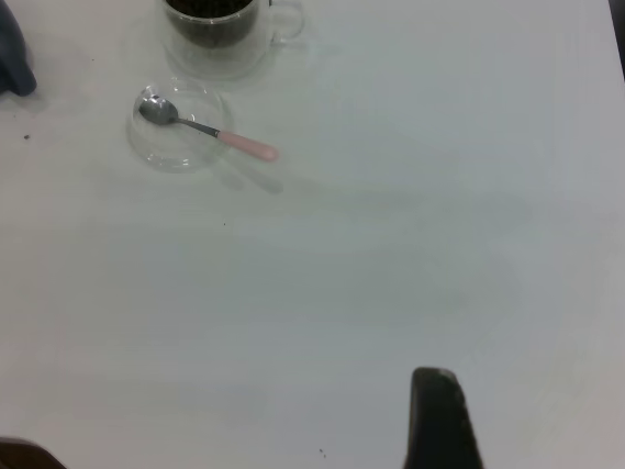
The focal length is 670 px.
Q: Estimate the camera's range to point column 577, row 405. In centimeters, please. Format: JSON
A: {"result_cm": 46.5}
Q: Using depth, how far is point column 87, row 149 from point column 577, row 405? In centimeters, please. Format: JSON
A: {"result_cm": 42.0}
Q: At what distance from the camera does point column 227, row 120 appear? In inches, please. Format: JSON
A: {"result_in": 22.4}
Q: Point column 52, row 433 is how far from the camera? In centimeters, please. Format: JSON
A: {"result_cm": 44.4}
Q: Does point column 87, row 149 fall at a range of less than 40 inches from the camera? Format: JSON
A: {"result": true}
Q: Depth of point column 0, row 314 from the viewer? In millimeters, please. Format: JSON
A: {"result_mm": 481}
